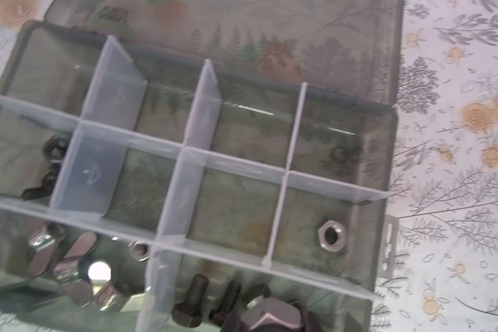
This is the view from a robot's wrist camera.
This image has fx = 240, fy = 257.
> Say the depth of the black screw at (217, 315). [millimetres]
The black screw at (217, 315) lies at roughly 186 millimetres from the camera.
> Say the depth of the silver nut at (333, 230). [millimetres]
The silver nut at (333, 230) lies at roughly 214 millimetres from the camera.
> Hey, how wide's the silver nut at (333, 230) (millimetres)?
The span of the silver nut at (333, 230) from edge to edge is 24 millimetres.
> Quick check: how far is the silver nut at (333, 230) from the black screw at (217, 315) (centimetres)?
Measured point to point, the silver nut at (333, 230) and the black screw at (217, 315) are 11.6 centimetres apart.
